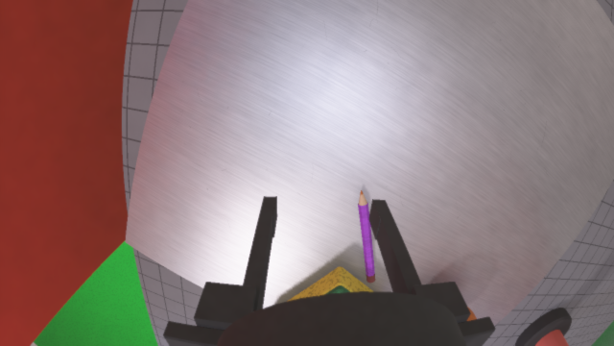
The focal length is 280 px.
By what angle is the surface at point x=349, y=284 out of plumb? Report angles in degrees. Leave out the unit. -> 1
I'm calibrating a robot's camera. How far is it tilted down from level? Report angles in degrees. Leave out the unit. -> 68
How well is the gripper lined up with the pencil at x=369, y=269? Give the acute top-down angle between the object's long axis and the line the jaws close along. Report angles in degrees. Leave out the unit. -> 76
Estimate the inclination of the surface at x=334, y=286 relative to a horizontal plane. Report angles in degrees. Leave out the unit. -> 88
